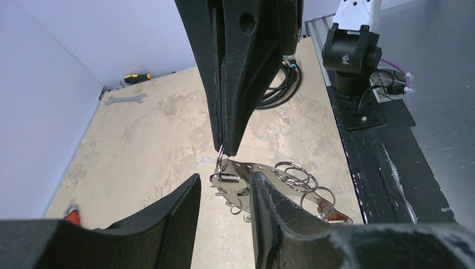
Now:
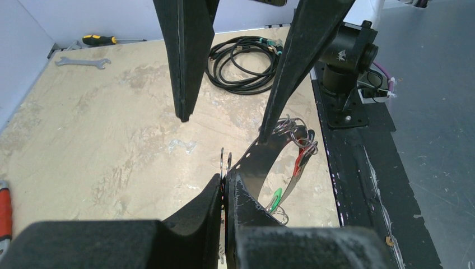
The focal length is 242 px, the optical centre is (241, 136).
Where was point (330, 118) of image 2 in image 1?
[346, 121]
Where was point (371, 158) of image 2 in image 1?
[391, 155]
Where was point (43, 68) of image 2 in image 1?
[96, 108]
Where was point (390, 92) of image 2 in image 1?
[407, 87]
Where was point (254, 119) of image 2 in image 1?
[274, 130]
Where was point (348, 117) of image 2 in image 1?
[364, 118]
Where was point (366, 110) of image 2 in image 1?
[383, 108]
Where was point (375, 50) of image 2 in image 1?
[378, 51]
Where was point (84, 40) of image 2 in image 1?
[125, 80]
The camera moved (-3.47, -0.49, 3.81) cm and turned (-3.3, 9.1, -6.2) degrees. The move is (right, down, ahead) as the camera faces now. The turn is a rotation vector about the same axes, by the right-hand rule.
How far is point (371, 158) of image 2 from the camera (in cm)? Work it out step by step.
Match in image 1: (391, 155)
Lens distortion: small
Corrected for the turn = (391, 155) rotated by (3.3, -9.1, 6.2) degrees = (340, 153)
Disparity in x = 340 - 371 = -31 px
Pixels from centre = 340 - 241 = 99 px
Depth = (focal length * move right - pixels from centre * move ahead) / disparity = (242 * (-3.47) - 99 * 3.81) / (-31) = (-839.74 - 377.19) / (-31) = -1216.93 / (-31) = 39.3 cm
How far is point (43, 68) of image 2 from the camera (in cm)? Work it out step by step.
Match in image 1: (96, 108)
Lens distortion: small
Corrected for the turn = (96, 108) rotated by (3.3, -9.1, 6.2) degrees = (41, 70)
Disparity in x = 41 - 43 = -2 px, too small to triangulate
Estimated depth: about 70.0 cm
